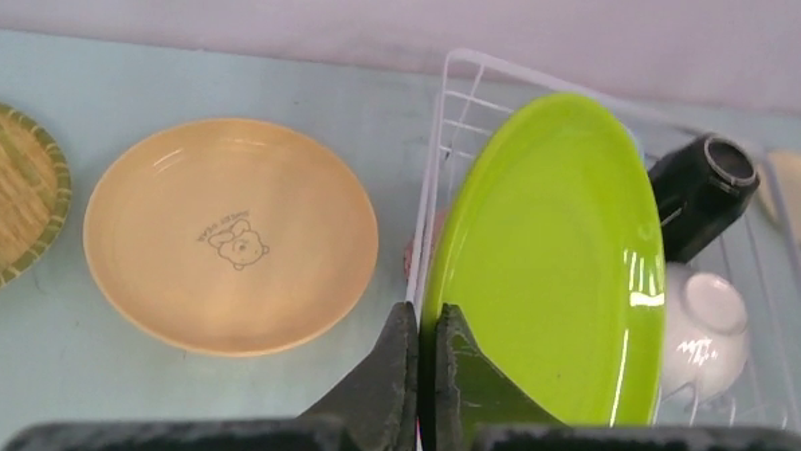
<question>Across, is the orange plate bigger than 8 centimeters?</question>
<answer>yes</answer>
